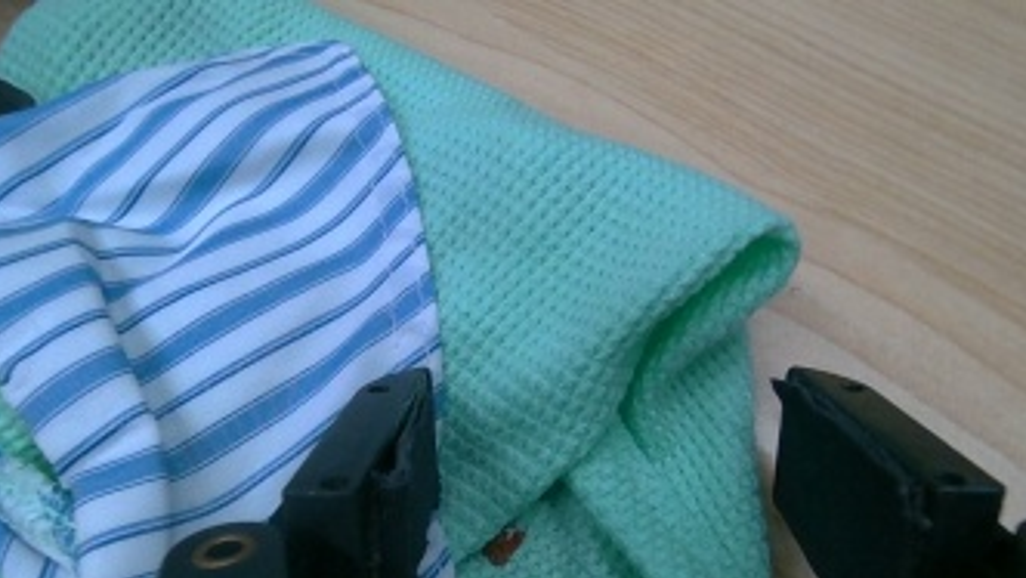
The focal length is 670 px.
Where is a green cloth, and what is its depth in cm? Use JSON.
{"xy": [610, 261], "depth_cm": 9.1}
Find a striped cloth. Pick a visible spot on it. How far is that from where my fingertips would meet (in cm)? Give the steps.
Where the fingertips would meet: at (602, 409), depth ≈ 11.2 cm
Striped cloth: at (162, 251), depth ≈ 11.1 cm
Forward = object depth - fingertip depth = 11.1 - 11.2 = -0.1 cm
Right of the fingertips ≈ -7.3 cm
Down from the fingertips ≈ -2.6 cm
Distance = √(forward² + right² + down²) = √((-0.1)² + (-7.3)² + (-2.6)²) = 7.7 cm
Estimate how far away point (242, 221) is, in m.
0.102
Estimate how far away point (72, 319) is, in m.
0.097
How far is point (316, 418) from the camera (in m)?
0.089
